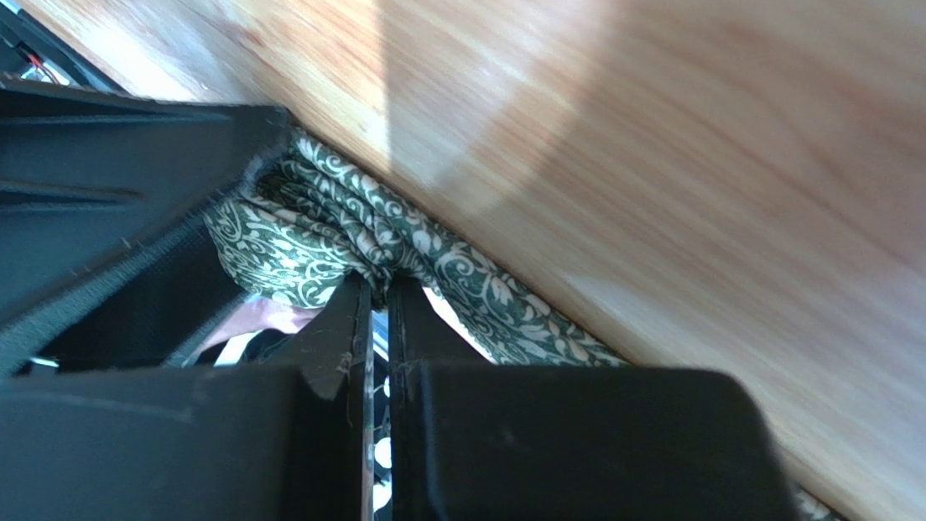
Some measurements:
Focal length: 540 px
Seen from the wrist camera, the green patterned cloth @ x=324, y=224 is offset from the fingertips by 0.6 inches left.
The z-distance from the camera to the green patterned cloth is 5.4 inches.
